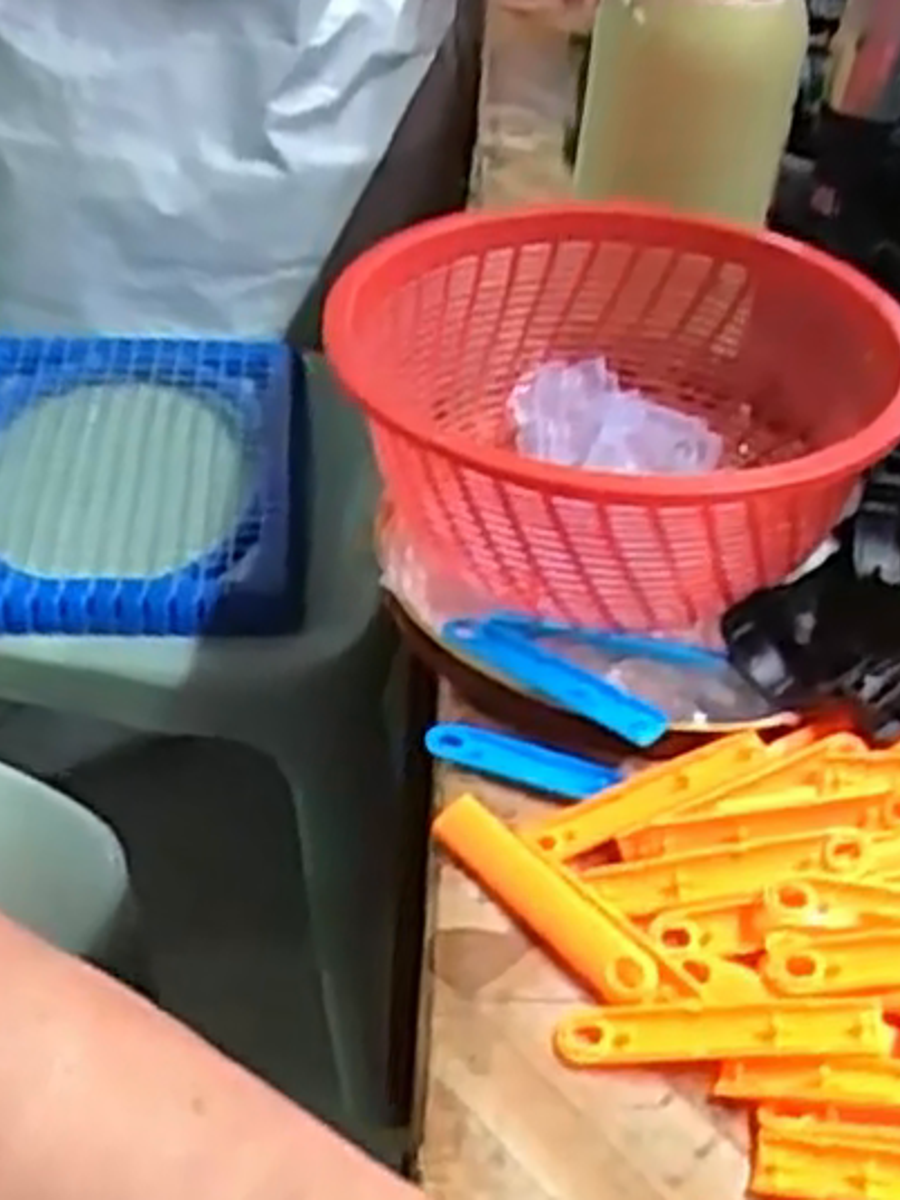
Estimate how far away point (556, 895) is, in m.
0.397
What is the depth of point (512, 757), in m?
0.435
